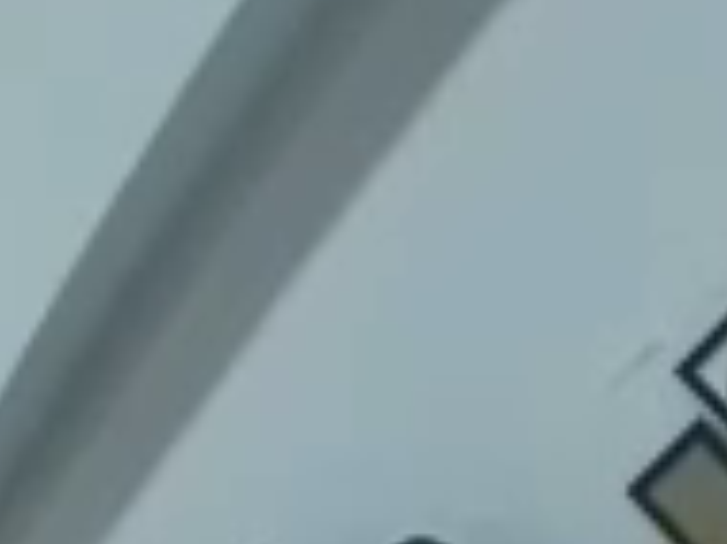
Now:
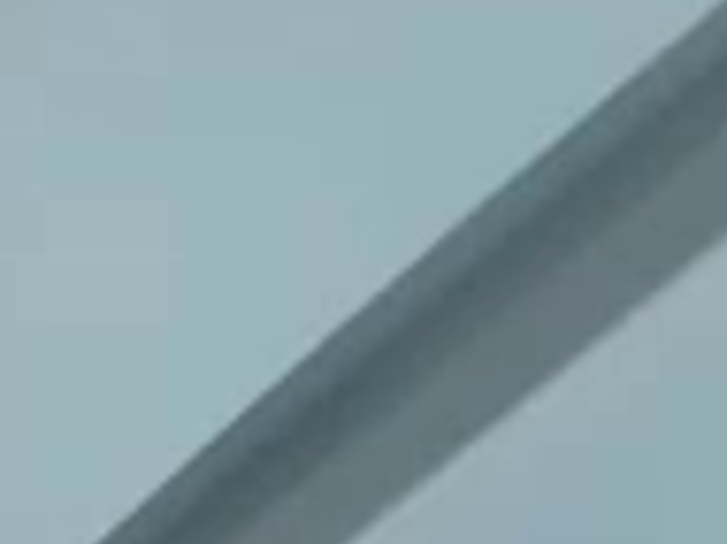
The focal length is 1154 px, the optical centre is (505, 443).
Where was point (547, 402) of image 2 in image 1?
[362, 213]
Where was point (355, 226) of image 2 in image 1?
[112, 82]
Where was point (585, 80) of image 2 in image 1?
out of view
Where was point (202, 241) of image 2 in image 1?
out of view
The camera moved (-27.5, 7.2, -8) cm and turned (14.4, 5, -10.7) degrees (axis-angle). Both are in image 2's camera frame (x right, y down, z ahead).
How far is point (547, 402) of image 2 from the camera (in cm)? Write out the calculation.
In image 1: (362, 213)
Lens distortion: small
With the camera's turn undone = (362, 213) rotated by (-14.4, -5, 10.7) degrees = (281, 472)
Parallax in x = 281 - 547 = -266 px
Pixels from centre = 281 - 505 = -224 px
Depth = (focal length · move right - pixels from centre · move ahead) / parallax = (1154 · (-27.5) - (-224) · (-8)) / (-266) = (-31735 - 1792) / (-266) = -33527 / (-266) = 126.0 cm
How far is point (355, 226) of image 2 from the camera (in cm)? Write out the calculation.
In image 1: (112, 82)
Lens distortion: too large to triangulate
Depth ≈ 117.8 cm
